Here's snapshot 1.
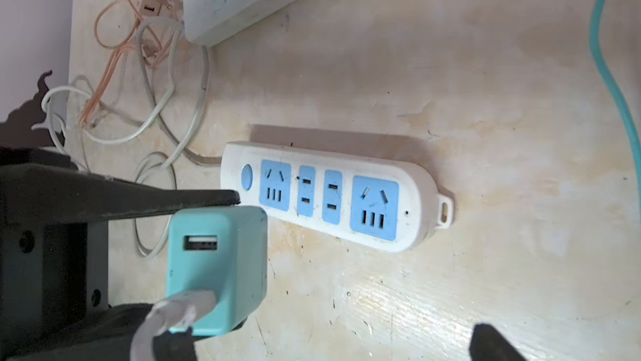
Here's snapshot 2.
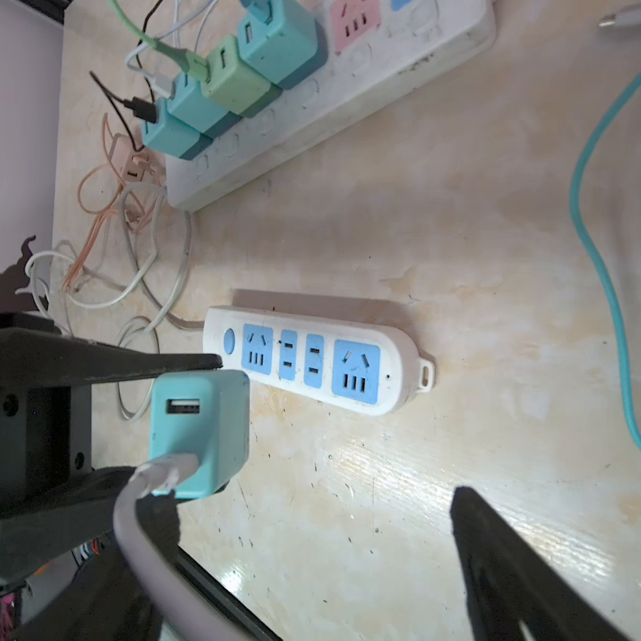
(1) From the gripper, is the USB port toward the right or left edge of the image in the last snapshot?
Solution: Left.
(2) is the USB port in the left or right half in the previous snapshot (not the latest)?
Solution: Left.
